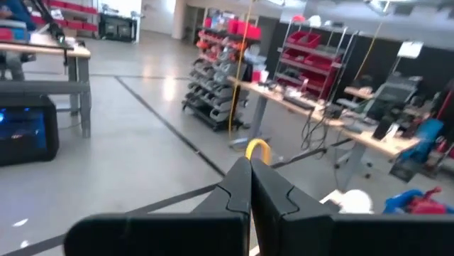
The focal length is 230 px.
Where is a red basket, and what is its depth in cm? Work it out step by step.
Location: (313, 38)
Opposite edges: (289, 36), (319, 42)
Size in pixels = √((319 - 289)² + (42 - 36)²) = 31 px
True size ≈ 61.6 cm
Depth = focal length × true size / size in pixels = 230 × 61.6 / 31 = 457.0 cm
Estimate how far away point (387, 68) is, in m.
3.942
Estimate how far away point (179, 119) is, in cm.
320.7
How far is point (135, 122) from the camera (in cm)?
282.2
